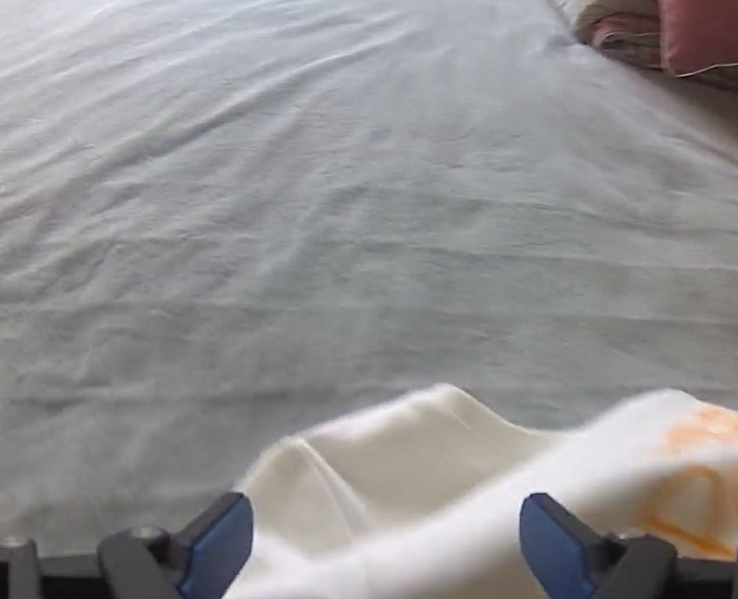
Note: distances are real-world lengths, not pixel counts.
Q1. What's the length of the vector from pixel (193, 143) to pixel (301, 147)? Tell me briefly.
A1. Approximately 0.086 metres.

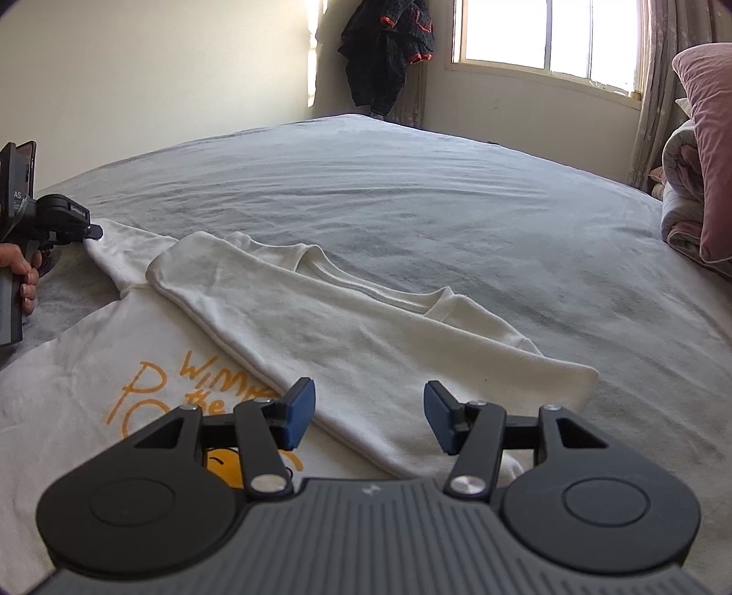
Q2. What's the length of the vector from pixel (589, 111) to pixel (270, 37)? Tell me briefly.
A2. Approximately 2.126 metres.

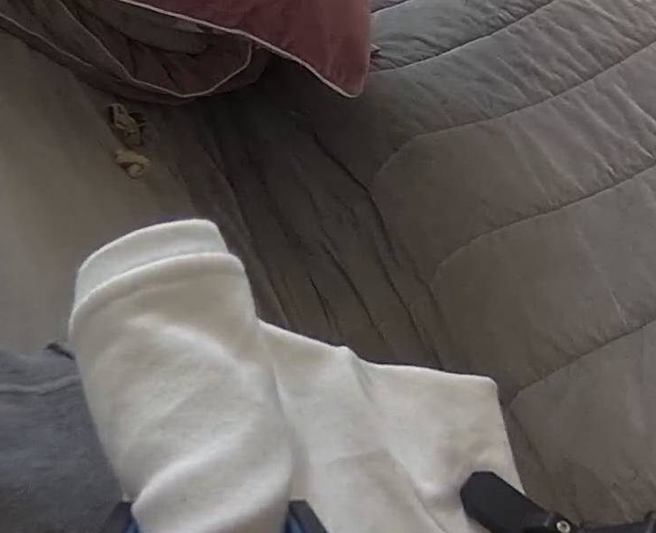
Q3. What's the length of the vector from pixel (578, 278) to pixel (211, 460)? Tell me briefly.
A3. Approximately 0.483 metres.

